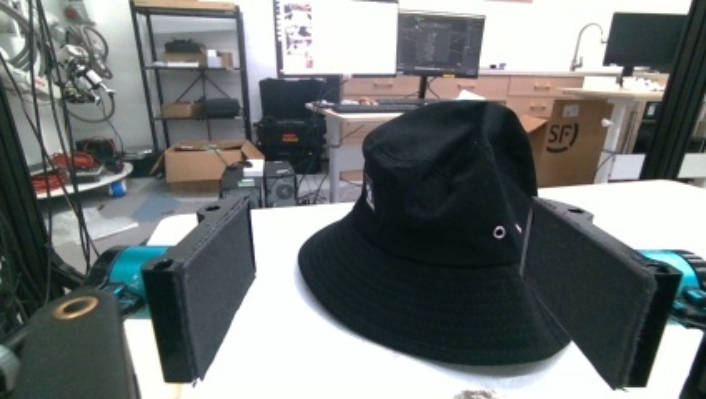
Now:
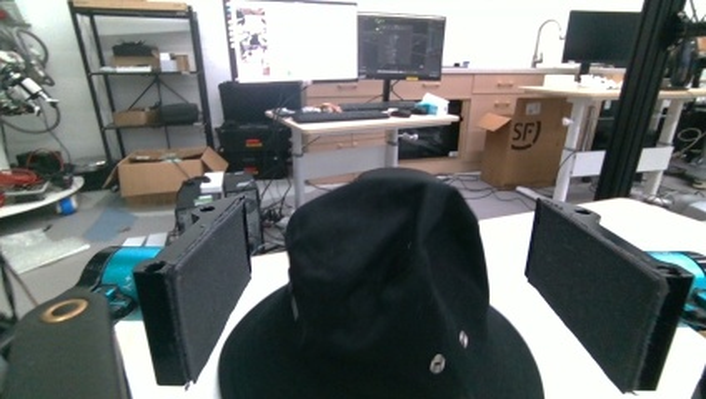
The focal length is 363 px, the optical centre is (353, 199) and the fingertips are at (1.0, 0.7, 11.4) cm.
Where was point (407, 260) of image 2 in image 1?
[475, 150]
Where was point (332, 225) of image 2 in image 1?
[405, 135]
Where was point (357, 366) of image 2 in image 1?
[430, 233]
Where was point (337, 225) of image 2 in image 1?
[410, 134]
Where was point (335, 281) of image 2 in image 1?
[412, 167]
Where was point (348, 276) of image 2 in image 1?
[423, 164]
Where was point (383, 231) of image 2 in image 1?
[451, 137]
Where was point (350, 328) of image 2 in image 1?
[425, 203]
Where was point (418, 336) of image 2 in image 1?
[484, 208]
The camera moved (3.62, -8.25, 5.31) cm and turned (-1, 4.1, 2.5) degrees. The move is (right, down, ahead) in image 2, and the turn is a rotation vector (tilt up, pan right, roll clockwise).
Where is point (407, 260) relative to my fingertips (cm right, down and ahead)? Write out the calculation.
In image 1: (475, 150)
Lens distortion: small
Corrected for the turn = (475, 150) rotated by (1, -4.1, -2.5) degrees = (445, 140)
Disparity in y = 140 − 260 = -120 px
Pixels from centre = 140 − 199 = -59 px
Depth = (focal length × move down − pixels from centre × move ahead) ÷ disparity = (363 × (-8.25) − (-59) × 5.31) ÷ (-120) = (-2994.75 − (-313.29)) ÷ (-120) = -2681.46 ÷ (-120) = 22.3 cm
Right of the camera = (x − centre x) × depth ÷ focal length = (407 − 353) × 22.3 ÷ 363 = 3.3 cm
Down from the camera = (y − centre y) × depth ÷ focal length = (260 − 199) × 22.3 ÷ 363 = 3.7 cm
Offset = (right, down, depth) − fingertips = (3.3, 3.7, 22.3) − (1.0, 0.7, 11.4) = (2.3, 3.0, 10.9) cm
If I closed now, would that point be between the fingertips? no
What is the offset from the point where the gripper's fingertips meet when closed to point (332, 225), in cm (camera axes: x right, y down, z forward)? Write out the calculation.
In image 1: (405, 135)
Lens distortion: small
Corrected for the turn = (405, 135) rotated by (1, -4.1, -2.5) degrees = (376, 127)
Disparity in y = 127 − 225 = -98 px
Pixels from centre = 127 − 199 = -72 px
Depth = (focal length × move down − pixels from centre × move ahead) ÷ disparity = (363 × (-8.25) − (-72) × 5.31) ÷ (-98) = (-2994.75 − (-382.32)) ÷ (-98) = -2612.43 ÷ (-98) = 26.7 cm
Right of the camera = (x − centre x) × depth ÷ focal length = (332 − 353) × 26.7 ÷ 363 = -1.5 cm
Down from the camera = (y − centre y) × depth ÷ focal length = (225 − 199) × 26.7 ÷ 363 = 1.9 cm
Offset = (right, down, depth) − fingertips = (-1.5, 1.9, 26.7) − (1.0, 0.7, 11.4) = (-2.5, 1.2, 15.3) cm
If I closed now, would that point be between the fingertips? no
